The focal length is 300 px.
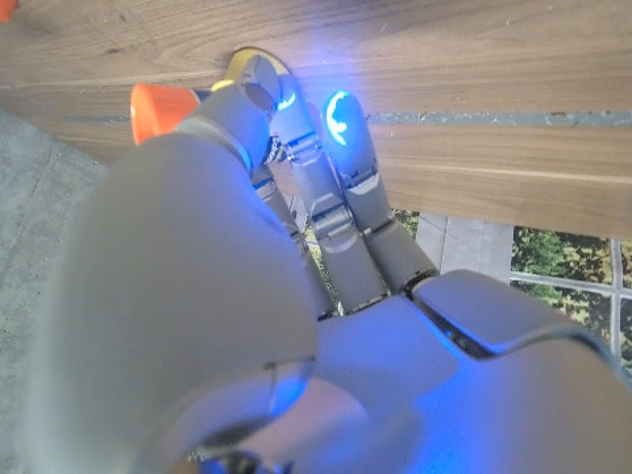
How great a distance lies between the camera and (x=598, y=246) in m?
0.43

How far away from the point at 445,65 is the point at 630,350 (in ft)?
1.42

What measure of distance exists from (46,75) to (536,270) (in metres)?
0.81

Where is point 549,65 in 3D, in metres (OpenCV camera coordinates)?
(0.169, -0.114, 0.218)

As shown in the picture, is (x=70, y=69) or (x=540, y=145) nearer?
(x=540, y=145)

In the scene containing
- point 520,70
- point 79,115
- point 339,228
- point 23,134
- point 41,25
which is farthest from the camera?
point 23,134

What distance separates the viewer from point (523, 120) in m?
0.27

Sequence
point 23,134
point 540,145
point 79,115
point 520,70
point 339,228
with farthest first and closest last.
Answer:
point 23,134, point 79,115, point 540,145, point 520,70, point 339,228

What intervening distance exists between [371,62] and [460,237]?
0.35 meters

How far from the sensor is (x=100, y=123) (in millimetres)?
587

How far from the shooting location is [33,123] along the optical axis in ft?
2.37

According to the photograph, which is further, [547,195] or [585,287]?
[585,287]

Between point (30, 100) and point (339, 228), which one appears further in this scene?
point (30, 100)

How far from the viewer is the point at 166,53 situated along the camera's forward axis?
1.079 ft

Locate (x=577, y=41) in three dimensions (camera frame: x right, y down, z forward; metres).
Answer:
(0.171, -0.117, 0.198)

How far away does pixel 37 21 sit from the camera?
34.3 centimetres

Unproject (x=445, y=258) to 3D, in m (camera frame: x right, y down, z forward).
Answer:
(0.222, 0.035, 0.507)

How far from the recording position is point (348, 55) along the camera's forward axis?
0.859 ft

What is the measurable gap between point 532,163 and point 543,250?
19.7 centimetres

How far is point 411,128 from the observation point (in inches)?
12.92

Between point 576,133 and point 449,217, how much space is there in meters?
0.26

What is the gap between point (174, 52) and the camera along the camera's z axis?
0.32m

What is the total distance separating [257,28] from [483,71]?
192 millimetres
